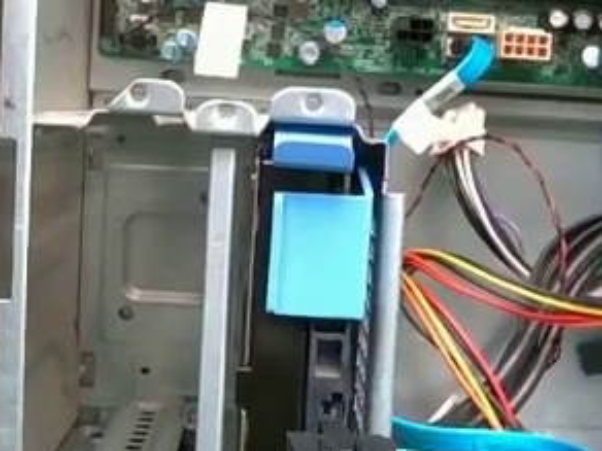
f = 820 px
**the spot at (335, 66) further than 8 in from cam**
Yep.

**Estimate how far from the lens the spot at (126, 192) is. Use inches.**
12.8

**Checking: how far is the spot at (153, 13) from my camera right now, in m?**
0.301

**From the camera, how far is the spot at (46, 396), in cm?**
26.9

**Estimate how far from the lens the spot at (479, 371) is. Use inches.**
10.6

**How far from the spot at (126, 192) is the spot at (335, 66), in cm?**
9.7

